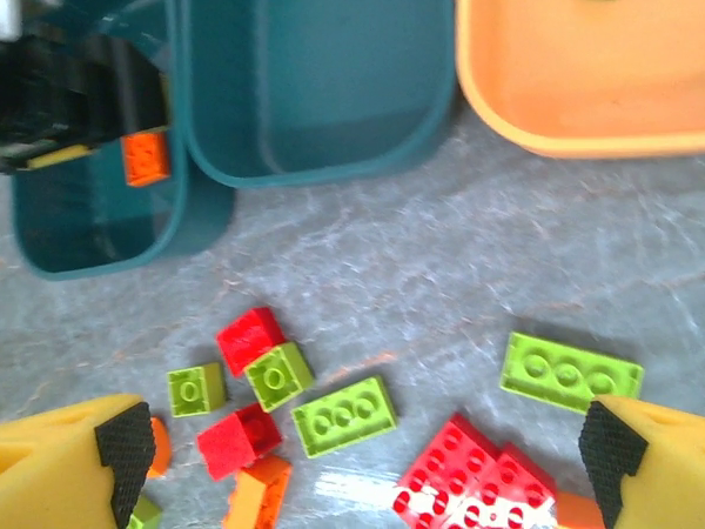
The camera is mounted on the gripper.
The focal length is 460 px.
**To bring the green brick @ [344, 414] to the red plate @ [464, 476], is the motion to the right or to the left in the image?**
right

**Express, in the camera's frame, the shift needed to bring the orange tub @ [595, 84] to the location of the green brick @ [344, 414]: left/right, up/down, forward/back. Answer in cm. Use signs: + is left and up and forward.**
[+13.9, -19.5, +3.9]

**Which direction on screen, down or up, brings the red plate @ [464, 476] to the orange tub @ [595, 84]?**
up

